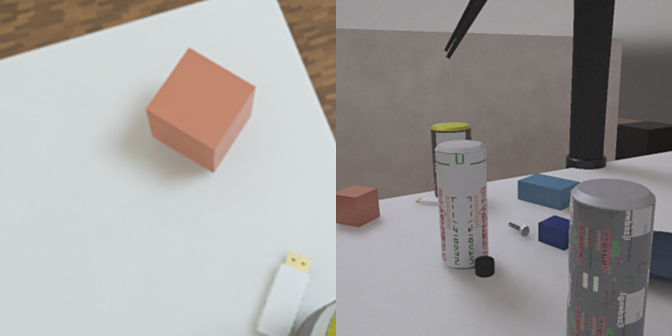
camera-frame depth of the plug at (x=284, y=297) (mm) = 363
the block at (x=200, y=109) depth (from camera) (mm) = 361
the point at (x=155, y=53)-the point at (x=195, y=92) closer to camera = point at (x=195, y=92)
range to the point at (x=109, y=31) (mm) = 427
